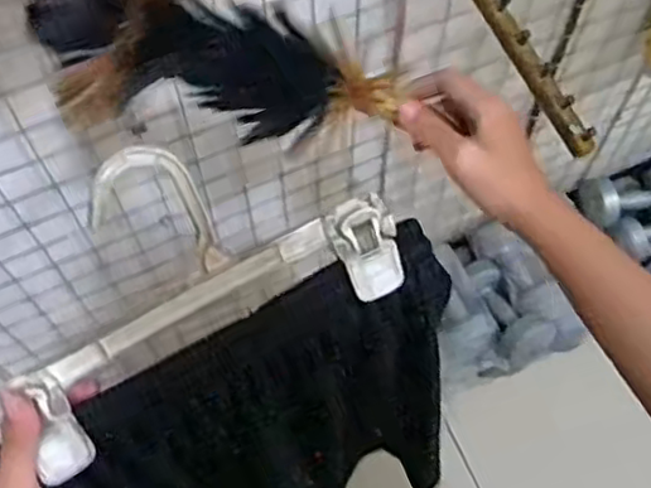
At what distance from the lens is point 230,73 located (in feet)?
1.459

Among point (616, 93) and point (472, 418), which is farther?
point (472, 418)

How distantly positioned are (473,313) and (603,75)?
0.454 metres

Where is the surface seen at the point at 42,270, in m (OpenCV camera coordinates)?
(-0.346, 0.032, 0.971)

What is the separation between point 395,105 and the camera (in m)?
0.500

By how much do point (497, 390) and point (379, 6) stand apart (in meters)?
0.785

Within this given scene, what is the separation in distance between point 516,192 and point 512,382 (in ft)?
3.051

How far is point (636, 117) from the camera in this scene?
4.417ft

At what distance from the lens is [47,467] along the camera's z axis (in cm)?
43.0

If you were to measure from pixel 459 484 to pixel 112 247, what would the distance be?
29.71 inches

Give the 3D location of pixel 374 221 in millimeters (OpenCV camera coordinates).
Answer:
(29, -13, 467)

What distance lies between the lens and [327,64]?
463mm

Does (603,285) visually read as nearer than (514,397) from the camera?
Yes

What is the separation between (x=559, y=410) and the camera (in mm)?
1318

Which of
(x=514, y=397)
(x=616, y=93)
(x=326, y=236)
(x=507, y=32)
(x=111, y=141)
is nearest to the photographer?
(x=326, y=236)

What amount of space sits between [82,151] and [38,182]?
66 mm

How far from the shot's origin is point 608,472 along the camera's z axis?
1.286 meters

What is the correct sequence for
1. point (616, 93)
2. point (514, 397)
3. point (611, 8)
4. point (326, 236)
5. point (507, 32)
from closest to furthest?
point (326, 236)
point (507, 32)
point (611, 8)
point (616, 93)
point (514, 397)

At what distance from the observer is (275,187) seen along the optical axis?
3.532 feet

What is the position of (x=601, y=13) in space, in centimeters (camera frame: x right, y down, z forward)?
(34.6, -29.0, 98.2)

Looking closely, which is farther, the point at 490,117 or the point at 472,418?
the point at 472,418

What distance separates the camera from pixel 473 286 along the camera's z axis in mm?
1360

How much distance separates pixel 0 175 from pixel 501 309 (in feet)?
2.795
